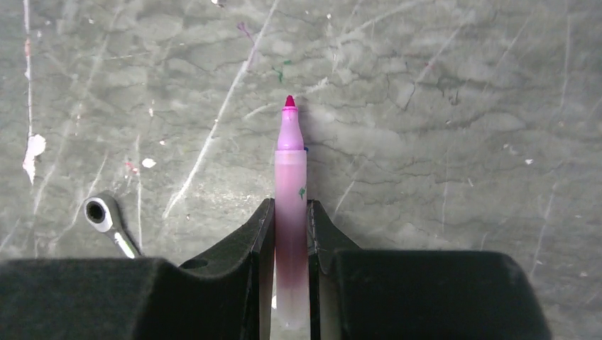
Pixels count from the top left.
How far back from the lens is the spot at (549, 257), in inches?
5.4 inches.

I want to know how far the spot at (527, 136) is from the camera. Report lengths in inches.
5.1 inches.

Which one is more distant from the lens: the spot at (236, 132) or the spot at (502, 206)?
The spot at (236, 132).

Camera distance of the spot at (350, 207), in inches?
6.0 inches.

camera to the spot at (300, 61) distance pls
Report lengths in inches.
5.7 inches.

Tell me the distance from the viewpoint to the spot at (298, 104). Report lengths in inches.
5.8 inches.

Please estimate how far the spot at (300, 61) lies from the spot at (298, 104). Report lengths in inches.
0.8 inches.

The spot at (502, 206) from the spot at (236, 132), distance, in inches?
5.1 inches.

